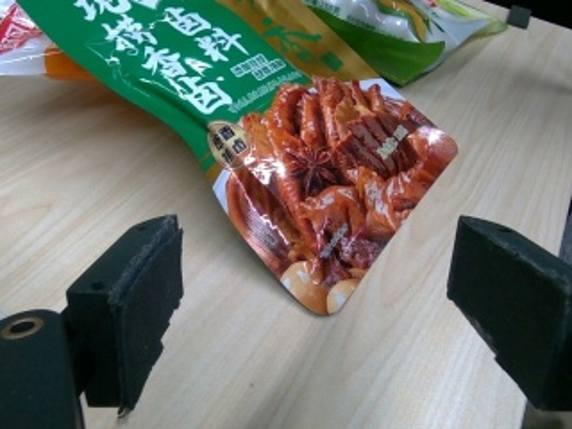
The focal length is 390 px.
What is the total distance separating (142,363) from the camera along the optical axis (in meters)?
0.076

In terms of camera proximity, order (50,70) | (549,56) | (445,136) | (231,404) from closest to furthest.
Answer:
(231,404) < (50,70) < (445,136) < (549,56)

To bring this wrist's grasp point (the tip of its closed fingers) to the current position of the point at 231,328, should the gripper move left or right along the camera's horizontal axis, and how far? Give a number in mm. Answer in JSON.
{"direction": "left", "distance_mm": 32}

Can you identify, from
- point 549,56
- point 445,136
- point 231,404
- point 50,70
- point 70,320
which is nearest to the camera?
point 70,320

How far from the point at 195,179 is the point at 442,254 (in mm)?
141

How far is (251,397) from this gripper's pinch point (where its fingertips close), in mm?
79

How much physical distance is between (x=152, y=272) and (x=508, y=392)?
161 millimetres

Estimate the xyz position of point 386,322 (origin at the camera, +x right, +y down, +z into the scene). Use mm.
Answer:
(46, 50, 178)

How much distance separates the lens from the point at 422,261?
201 millimetres

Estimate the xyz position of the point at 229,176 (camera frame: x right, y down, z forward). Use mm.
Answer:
(-26, -18, 180)

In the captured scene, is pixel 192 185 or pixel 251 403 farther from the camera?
pixel 192 185

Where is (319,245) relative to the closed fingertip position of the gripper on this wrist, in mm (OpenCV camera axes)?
(7, 8, 74)

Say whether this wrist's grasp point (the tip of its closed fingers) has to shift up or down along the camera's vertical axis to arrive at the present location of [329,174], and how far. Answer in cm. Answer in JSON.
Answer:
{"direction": "up", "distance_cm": 2.8}

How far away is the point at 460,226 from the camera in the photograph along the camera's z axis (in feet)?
0.314

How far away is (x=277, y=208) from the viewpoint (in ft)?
0.602

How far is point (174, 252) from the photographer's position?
0.093m

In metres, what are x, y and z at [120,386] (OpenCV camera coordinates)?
(-0.030, 0.031, 0.070)

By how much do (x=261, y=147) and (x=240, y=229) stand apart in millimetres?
42

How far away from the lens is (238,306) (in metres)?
0.176

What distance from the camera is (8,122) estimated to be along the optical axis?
235 mm

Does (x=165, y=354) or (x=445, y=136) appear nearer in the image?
(x=165, y=354)

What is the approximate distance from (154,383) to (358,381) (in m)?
0.083

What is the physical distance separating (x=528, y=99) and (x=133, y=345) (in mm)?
341

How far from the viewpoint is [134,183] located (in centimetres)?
21.5

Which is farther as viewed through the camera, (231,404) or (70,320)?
(231,404)

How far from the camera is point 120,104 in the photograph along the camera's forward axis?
255mm

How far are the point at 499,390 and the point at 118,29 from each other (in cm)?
24.6
